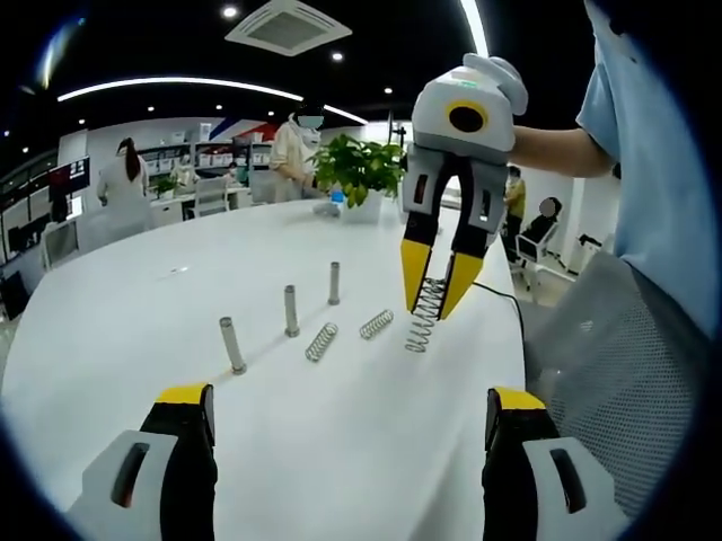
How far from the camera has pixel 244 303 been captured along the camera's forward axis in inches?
12.03

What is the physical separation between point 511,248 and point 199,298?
3.547 meters

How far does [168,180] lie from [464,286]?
370.1 cm

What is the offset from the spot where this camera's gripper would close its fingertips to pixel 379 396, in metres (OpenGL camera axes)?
(0.018, -0.042, -0.074)

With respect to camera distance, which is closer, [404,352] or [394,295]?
[404,352]

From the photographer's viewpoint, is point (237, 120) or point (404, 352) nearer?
point (404, 352)

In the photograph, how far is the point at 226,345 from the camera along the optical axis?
178 millimetres

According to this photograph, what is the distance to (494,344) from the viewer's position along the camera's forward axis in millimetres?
257

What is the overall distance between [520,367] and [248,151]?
4.784 metres

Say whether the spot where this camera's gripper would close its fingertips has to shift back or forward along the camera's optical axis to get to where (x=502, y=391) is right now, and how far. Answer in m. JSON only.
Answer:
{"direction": "back", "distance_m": 0.026}

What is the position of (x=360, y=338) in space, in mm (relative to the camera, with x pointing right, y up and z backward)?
(6, -66, -263)

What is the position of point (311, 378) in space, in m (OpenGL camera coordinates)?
(-0.039, -0.090, -0.203)

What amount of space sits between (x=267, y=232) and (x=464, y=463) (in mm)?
690

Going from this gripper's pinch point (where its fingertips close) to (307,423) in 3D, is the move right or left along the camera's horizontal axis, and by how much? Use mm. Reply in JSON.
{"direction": "left", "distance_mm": 40}

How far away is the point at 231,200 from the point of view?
2839 millimetres

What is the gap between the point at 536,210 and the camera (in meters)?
3.638

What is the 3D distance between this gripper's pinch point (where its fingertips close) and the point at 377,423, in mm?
73

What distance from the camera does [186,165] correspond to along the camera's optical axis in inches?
131.70

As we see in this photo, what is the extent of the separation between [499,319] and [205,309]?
1.398 feet

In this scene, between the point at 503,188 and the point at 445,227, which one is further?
the point at 445,227

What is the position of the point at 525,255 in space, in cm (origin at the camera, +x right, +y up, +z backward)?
(196.1, 28.9, -223.1)

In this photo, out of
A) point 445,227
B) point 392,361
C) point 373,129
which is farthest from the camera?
point 373,129

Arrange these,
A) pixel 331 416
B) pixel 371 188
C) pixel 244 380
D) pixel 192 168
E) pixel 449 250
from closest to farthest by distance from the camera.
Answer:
pixel 331 416 < pixel 244 380 < pixel 449 250 < pixel 371 188 < pixel 192 168

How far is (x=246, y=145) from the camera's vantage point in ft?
11.651

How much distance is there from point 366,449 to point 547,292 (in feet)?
10.021

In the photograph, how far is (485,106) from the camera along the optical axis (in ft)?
0.331

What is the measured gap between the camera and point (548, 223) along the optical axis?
192.6 cm
